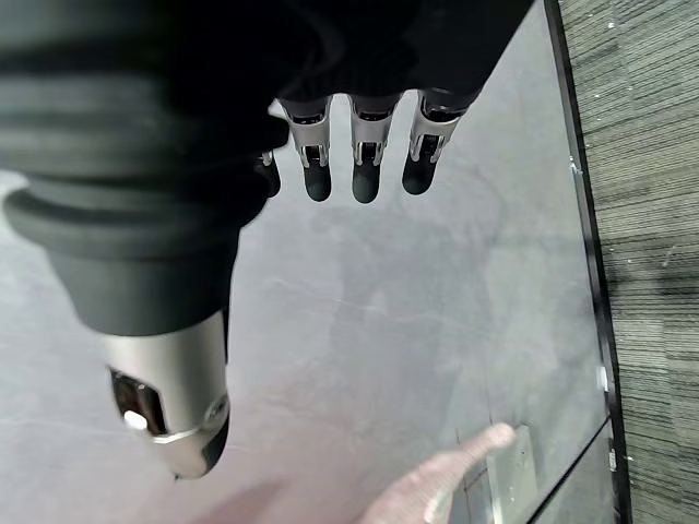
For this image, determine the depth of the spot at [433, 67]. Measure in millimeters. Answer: ~77 millimeters
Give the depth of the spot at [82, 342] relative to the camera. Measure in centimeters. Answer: ~19.2 centimeters
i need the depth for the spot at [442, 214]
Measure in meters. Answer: ~0.377 meters
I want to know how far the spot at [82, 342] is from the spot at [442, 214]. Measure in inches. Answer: ~13.2 inches
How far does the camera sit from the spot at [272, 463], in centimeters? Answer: ~25.1 centimeters
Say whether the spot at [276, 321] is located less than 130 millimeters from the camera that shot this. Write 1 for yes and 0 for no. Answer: 0
